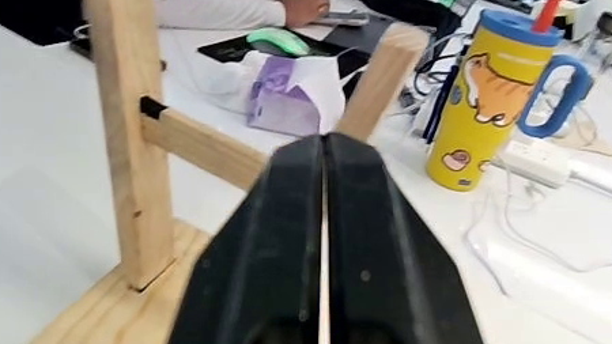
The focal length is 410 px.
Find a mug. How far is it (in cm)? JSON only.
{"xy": [510, 61], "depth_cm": 41.1}
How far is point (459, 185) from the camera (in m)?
0.491
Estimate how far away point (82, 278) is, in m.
0.302
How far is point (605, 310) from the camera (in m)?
0.376
